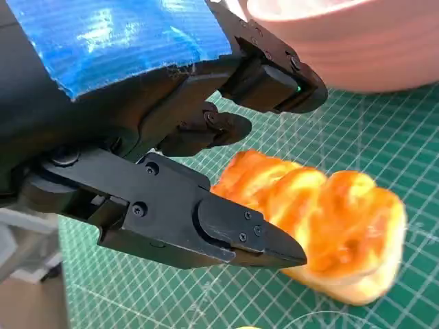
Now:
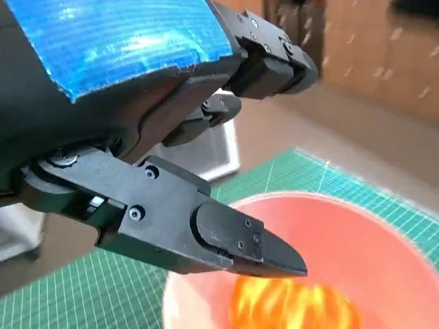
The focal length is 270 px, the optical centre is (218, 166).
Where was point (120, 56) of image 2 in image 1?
moved
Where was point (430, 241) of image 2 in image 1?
out of view
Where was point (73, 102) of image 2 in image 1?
on the gripper
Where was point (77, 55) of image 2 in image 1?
moved
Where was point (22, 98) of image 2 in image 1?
on the gripper
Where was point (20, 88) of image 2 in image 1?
on the gripper
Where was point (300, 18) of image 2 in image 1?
out of view
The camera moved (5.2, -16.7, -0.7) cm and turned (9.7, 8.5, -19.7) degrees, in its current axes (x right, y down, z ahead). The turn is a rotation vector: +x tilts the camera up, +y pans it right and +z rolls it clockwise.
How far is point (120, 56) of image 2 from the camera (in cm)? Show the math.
Same point in image 1: it moved, so can't triangulate
Estimated depth ≈ 5.6 cm
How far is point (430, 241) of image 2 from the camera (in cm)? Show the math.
Same point in image 1: out of view, so can't triangulate
Estimated depth ≈ 31.8 cm
